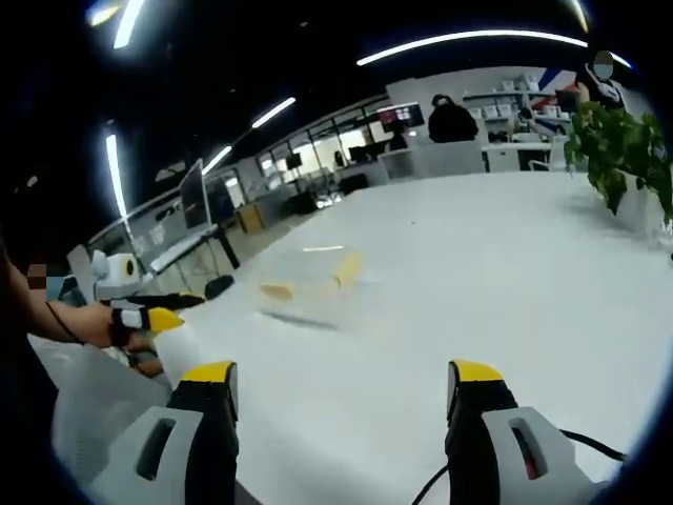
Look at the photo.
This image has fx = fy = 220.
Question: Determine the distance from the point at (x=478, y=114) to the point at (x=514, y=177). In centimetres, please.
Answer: 430.9 centimetres

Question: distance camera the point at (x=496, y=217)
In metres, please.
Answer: 0.412 metres

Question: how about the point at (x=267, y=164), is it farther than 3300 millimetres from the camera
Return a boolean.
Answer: True

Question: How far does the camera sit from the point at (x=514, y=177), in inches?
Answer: 25.4 inches

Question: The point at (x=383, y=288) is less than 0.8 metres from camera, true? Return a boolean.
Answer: True

